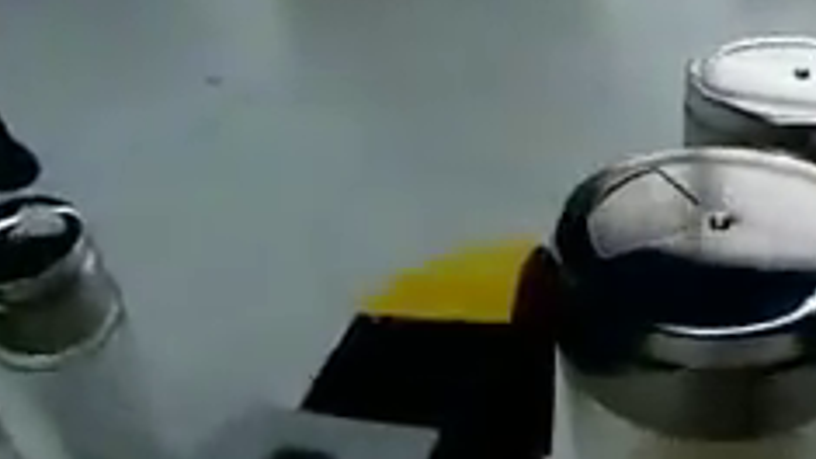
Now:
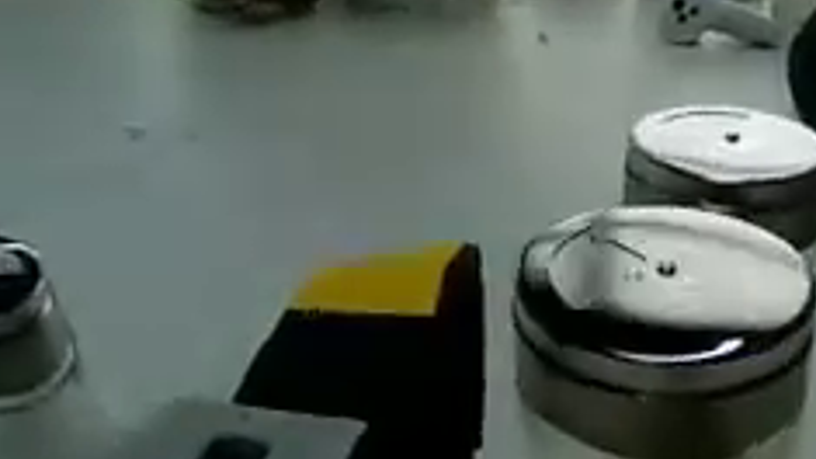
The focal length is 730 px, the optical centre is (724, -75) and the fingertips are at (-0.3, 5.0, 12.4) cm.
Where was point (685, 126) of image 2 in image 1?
[753, 61]
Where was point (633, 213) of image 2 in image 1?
[691, 157]
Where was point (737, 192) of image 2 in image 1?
[804, 135]
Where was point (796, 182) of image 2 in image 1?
out of view
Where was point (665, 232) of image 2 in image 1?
[723, 178]
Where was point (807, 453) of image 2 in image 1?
out of view
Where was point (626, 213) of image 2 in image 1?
[683, 157]
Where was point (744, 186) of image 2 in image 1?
[812, 127]
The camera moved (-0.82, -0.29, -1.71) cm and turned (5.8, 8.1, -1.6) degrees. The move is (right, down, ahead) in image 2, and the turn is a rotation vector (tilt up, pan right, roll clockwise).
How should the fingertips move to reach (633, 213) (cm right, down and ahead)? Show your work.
Same point in image 1: (691, 157)
Lens distortion: noticeable, but triangulation still works here
Without the rotation = (691, 157) rotated by (-5.8, -8.1, 1.6) degrees = (575, 244)
Shift in x = 575 − 633 = -58 px
Pixels from centre = 575 − 724 = -149 px
Depth = (focal length × move right − pixels from centre × move ahead) ÷ shift = (730 × (-0.82) − (-149) × (-1.71)) ÷ (-58) = (-598.6 − 254.79) ÷ (-58) = -853.39 ÷ (-58) = 14.7 cm
Right of the camera ≈ -1.9 cm
Down from the camera ≈ 6.2 cm
From the fingertips = (right, down, depth) − fingertips = (-1.9, 6.2, 14.7) − (-0.3, 5.0, 12.4) = (-1.6, 1.2, 2.3) cm
Between the fingers? no
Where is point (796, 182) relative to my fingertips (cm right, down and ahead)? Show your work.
Same point in image 1: out of view, so can't triangulate
Estimated depth ≈ 17.1 cm
Right of the camera ≈ 1.8 cm
Down from the camera ≈ 6.3 cm
From the fingertips = (right, down, depth) − fingertips = (1.8, 6.3, 17.1) − (-0.3, 5.0, 12.4) = (2.1, 1.3, 4.7) cm
Between the fingers? no
